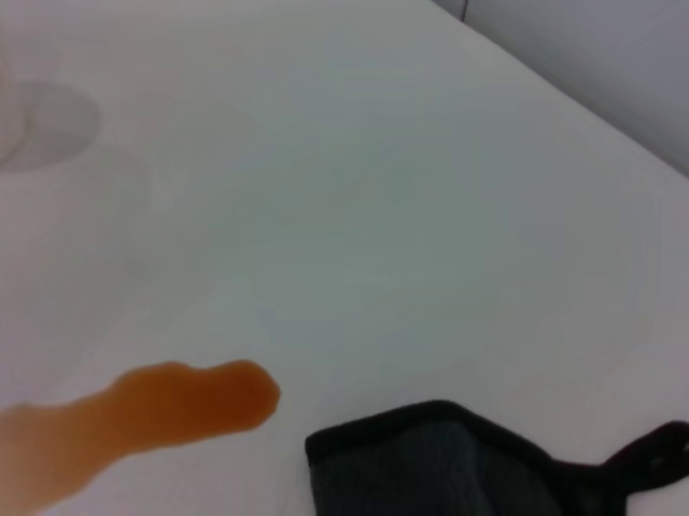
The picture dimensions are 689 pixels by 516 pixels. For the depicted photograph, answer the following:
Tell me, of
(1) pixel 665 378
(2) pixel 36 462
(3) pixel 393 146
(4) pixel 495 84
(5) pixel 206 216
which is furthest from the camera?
(4) pixel 495 84

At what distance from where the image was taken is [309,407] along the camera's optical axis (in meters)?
0.244

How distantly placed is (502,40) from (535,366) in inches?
9.70

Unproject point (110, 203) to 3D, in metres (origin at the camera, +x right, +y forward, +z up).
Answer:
(-0.111, 0.302, 0.026)

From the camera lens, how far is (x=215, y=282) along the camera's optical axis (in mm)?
278

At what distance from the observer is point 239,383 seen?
9.76 inches

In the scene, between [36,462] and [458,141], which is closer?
[36,462]

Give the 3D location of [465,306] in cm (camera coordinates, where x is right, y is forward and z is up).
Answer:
(4.9, 28.1, -2.0)

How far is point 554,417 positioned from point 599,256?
0.302 feet

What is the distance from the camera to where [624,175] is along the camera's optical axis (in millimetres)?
345

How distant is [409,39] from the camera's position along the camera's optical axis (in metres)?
0.414

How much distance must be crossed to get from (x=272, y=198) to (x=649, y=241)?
18.2 centimetres

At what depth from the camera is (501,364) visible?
0.863ft

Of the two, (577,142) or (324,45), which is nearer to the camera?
(577,142)

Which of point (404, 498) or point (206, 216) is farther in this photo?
point (206, 216)

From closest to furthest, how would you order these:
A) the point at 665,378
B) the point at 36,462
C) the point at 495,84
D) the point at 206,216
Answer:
the point at 36,462 < the point at 665,378 < the point at 206,216 < the point at 495,84

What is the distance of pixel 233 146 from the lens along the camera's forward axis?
33.5 cm

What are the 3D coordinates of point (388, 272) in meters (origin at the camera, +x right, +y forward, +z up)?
(0.016, 0.290, -0.005)

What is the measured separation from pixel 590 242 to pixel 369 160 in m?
0.115

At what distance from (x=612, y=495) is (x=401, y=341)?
9.4 cm

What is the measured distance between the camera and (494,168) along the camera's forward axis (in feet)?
1.118

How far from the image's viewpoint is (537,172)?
341 mm

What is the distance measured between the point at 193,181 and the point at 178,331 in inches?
3.43
